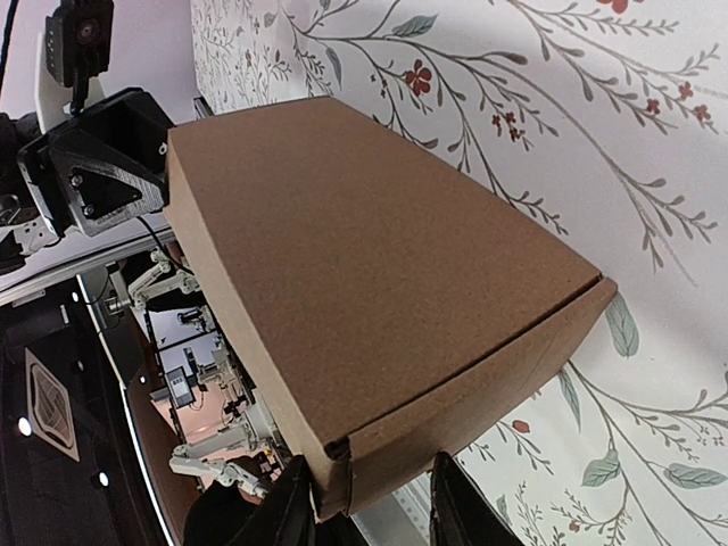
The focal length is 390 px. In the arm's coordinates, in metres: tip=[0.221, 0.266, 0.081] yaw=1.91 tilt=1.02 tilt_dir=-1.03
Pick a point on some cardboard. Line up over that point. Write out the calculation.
Cardboard: pixel (395, 307)
Spot straight below the gripper: (370, 470)
Gap right in the picture: about -0.015 m (measured parallel to the ground, though from here the point appears right of the landing spot)
Gap up in the picture: about 0.038 m
Picture right, in the arm's axes = (cos(yaw), sin(yaw)) = (cos(1.91), sin(1.91)) = (-0.333, 0.943)
Picture up, in the arm's axes = (-sin(yaw), cos(yaw)) = (-0.943, -0.333)
Move = gap right * picture right + gap up * picture up = -0.015 * (-0.333, 0.943) + 0.038 * (-0.943, -0.333) = (-0.031, -0.027) m
New position = tip + move = (0.221, 0.266) + (-0.031, -0.027) = (0.190, 0.239) m
Length of the move = sqrt((-0.031)^2 + (-0.027)^2) = 0.041 m
Lined up before moving (within 0.02 m)? 0.041 >= 0.02, so no
